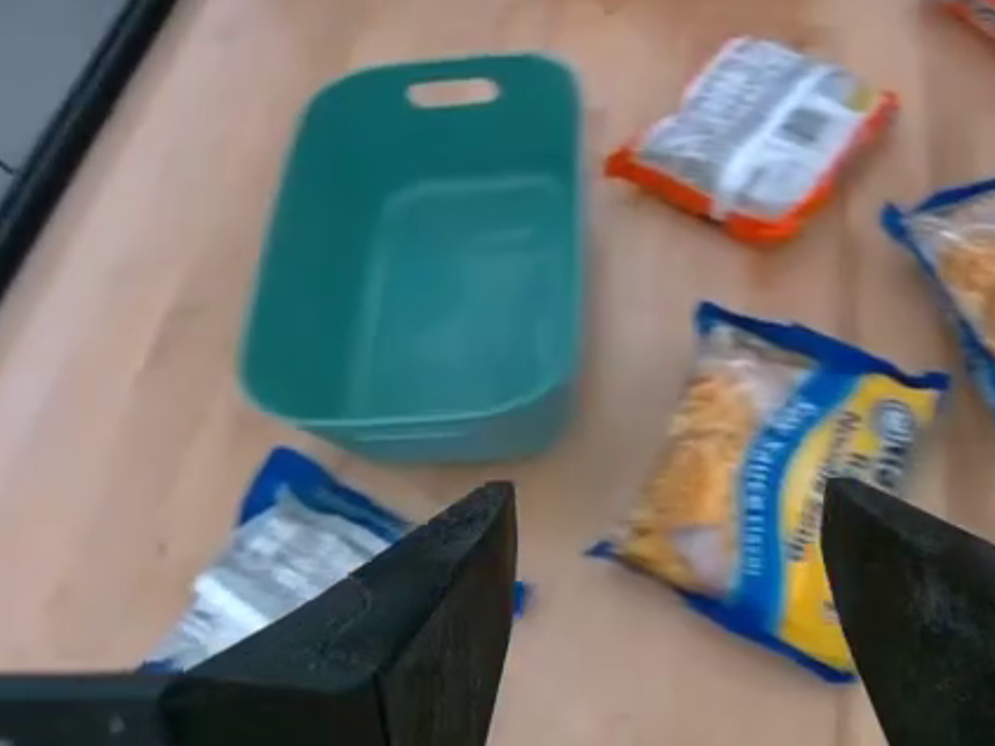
The teal bin near (x=422, y=255) is approximately 16 centimetres in width.
The teal bin near (x=422, y=255) is at a depth of 44 centimetres.
